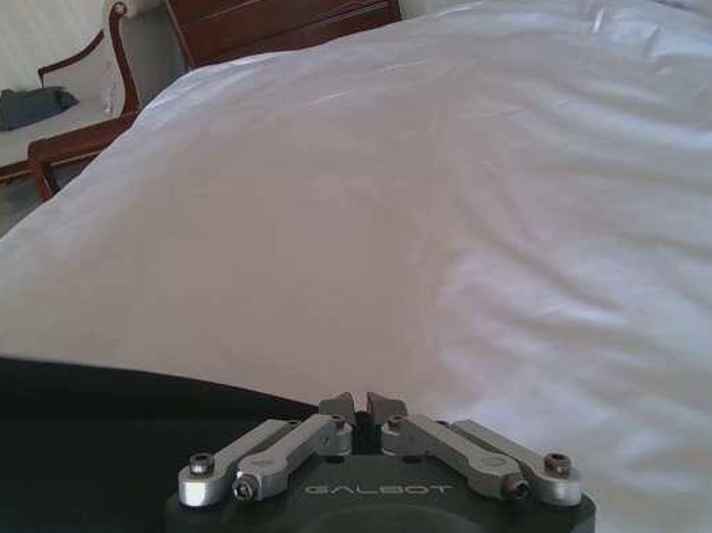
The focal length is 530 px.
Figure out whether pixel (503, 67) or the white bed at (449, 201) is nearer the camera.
the white bed at (449, 201)
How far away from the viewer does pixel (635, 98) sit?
57.4 cm
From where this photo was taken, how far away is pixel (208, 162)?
76.9 cm
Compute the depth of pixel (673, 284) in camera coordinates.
34.6 cm
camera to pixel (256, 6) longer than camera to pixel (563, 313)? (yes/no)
yes
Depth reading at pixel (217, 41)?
276.6 cm
